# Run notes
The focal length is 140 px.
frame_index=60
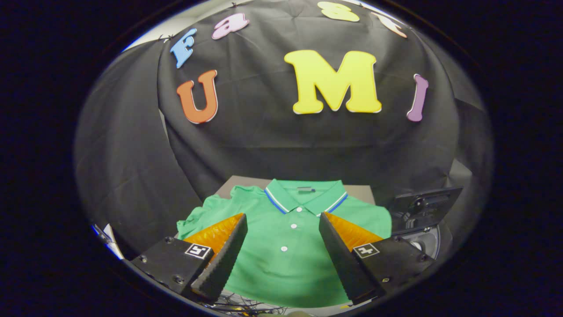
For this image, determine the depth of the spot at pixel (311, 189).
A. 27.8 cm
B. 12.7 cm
A.
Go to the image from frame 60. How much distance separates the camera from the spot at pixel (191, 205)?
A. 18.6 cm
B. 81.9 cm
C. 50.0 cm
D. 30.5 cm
B.
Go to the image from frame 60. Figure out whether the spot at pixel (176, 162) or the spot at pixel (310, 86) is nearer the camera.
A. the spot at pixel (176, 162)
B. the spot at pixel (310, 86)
B.
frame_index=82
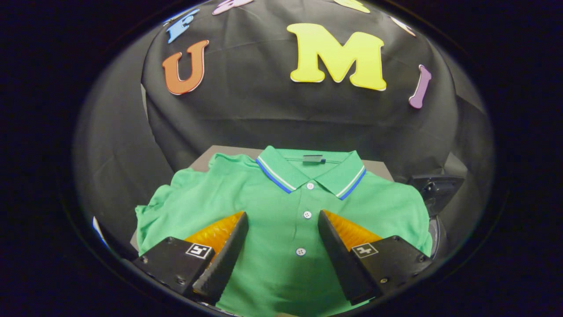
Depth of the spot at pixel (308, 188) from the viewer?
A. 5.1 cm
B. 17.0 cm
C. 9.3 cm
B.
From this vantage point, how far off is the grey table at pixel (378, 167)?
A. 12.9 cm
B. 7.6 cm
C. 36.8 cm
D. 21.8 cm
D.
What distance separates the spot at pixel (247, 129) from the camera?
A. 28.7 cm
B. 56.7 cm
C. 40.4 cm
B.
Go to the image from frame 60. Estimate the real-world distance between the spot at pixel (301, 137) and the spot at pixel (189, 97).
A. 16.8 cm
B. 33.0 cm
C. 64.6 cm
C.
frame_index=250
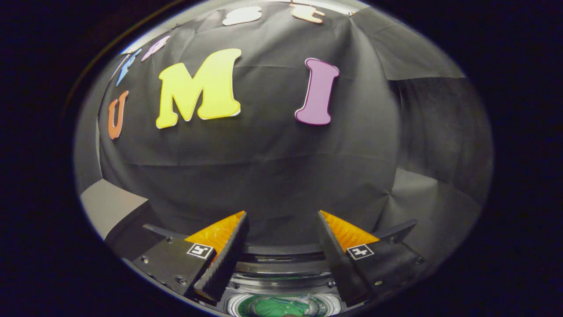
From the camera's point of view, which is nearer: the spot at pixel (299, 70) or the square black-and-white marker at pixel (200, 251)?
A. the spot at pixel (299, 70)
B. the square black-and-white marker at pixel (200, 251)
B.
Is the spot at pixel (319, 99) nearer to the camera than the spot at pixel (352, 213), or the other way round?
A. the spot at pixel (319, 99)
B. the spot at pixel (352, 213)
A.
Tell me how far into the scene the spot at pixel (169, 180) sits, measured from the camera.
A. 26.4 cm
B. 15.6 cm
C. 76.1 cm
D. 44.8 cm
D.
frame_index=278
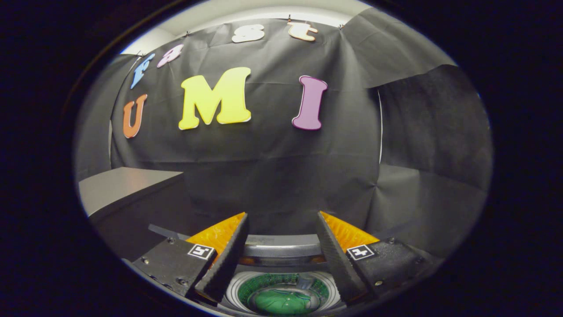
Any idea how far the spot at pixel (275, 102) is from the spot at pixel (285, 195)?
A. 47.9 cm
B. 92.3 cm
A.
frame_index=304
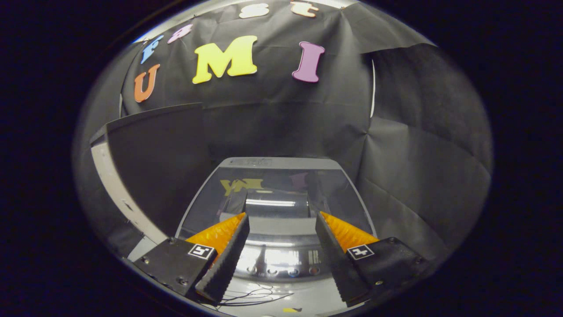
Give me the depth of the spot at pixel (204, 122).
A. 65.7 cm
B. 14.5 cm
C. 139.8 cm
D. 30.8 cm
A.
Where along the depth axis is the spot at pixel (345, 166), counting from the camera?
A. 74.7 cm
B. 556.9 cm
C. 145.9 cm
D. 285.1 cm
A.
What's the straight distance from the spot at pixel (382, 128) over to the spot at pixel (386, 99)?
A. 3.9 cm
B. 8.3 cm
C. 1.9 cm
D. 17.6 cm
D.
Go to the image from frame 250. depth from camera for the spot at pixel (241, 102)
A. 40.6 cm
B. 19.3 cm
A.
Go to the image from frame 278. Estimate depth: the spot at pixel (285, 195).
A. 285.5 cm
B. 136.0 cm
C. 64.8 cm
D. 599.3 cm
C.
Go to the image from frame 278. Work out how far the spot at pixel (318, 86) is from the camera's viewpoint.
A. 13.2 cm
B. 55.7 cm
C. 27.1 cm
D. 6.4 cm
B.
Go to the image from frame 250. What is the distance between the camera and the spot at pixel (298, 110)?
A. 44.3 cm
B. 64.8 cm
A.
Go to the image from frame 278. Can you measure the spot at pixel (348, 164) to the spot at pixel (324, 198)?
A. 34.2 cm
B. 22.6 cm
B.
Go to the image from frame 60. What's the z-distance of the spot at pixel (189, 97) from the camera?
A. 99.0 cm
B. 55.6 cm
B.
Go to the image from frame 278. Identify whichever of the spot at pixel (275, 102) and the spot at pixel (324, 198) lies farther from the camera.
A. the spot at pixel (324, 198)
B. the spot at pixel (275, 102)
A.
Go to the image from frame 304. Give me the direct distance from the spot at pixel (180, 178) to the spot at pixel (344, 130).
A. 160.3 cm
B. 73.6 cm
B.
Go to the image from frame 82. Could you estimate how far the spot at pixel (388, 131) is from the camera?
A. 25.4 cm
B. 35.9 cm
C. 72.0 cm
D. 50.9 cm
D.
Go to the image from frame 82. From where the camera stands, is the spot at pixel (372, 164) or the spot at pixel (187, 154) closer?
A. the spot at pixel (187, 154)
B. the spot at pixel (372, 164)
B.
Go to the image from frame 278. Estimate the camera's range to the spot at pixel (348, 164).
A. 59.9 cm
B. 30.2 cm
A.
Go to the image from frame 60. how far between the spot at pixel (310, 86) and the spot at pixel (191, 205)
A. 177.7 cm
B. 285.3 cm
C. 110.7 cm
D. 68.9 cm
C.
